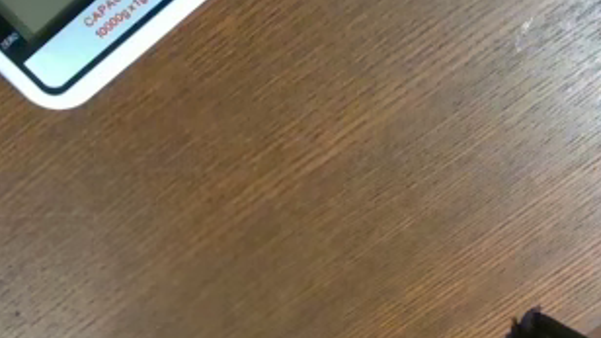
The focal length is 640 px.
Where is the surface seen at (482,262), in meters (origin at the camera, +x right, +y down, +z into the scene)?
(0.067, 0.034, 0.249)

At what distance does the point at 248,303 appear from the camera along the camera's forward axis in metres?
0.236

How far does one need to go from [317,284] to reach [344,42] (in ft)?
0.293

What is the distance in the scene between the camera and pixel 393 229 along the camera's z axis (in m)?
0.236

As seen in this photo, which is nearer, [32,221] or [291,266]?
[32,221]

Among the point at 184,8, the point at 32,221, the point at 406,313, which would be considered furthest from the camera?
the point at 406,313

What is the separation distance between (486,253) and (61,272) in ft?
0.508

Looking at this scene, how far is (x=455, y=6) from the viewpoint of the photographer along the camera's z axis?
20.9cm

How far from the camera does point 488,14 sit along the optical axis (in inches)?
8.35

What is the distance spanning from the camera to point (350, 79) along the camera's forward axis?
21.1 centimetres

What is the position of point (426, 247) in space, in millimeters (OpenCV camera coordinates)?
(45, 28, 241)

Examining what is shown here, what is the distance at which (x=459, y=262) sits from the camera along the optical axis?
0.809 ft

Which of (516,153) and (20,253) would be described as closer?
(20,253)

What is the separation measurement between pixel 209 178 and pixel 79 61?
62 millimetres

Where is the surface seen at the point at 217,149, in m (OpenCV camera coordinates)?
(-0.028, -0.007, 0.211)

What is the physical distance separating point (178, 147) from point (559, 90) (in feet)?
0.431

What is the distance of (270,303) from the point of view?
0.238 metres

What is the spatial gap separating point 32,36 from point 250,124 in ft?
0.246

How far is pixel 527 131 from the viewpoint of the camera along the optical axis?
0.231 m

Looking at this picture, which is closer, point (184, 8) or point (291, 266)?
point (184, 8)

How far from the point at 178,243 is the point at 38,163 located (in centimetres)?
5.5

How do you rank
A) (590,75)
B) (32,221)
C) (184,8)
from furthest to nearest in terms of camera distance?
(590,75)
(32,221)
(184,8)

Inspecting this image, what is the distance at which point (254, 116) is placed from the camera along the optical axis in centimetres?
20.9
